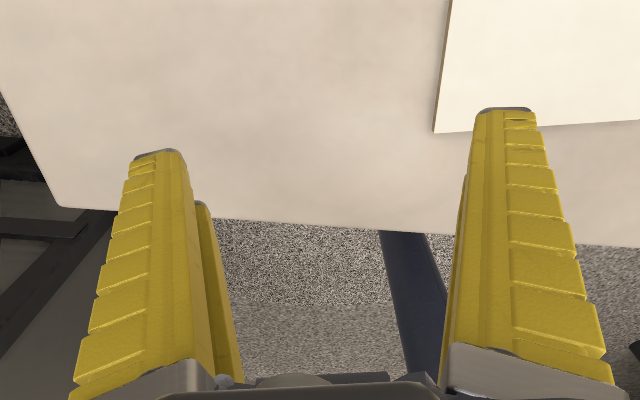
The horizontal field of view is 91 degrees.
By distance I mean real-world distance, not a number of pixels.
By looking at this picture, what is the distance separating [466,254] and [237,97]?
0.394 m

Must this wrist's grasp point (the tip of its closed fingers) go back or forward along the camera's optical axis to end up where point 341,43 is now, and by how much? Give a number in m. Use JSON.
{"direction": "forward", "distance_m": 0.226}

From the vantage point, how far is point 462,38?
357mm

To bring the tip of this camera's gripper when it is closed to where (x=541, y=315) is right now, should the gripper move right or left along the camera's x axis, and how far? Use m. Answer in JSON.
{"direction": "right", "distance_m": 0.038}

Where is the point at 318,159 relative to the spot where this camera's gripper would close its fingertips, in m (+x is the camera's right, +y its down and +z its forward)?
(-0.006, -0.046, 0.317)

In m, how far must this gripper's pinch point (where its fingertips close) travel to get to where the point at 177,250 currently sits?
0.078

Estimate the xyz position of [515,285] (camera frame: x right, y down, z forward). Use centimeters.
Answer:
(4.0, 1.8, 6.5)

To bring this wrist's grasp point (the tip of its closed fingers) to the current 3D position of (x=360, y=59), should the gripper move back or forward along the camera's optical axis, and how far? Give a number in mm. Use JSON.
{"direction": "forward", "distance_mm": 236}

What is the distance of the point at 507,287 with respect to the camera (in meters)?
0.065

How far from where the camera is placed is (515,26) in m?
0.349

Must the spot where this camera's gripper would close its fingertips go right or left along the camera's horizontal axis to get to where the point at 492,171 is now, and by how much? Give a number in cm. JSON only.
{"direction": "right", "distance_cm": 4.8}

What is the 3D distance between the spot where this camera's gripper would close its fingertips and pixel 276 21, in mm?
290

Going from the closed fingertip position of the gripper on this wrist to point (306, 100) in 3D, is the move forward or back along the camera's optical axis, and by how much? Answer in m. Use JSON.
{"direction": "forward", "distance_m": 0.266}

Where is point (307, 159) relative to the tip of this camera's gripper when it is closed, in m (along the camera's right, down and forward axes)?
(-0.022, -0.046, 0.317)

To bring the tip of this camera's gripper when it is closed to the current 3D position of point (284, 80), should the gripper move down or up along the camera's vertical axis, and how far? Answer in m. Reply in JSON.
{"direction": "up", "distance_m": 0.137}

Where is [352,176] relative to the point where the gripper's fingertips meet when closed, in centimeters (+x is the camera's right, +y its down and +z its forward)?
(4.6, -2.2, 33.4)

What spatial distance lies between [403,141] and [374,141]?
4.1cm

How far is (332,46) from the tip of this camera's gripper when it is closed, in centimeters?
28.3

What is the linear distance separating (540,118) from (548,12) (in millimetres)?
126

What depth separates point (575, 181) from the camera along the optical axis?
48.2 cm
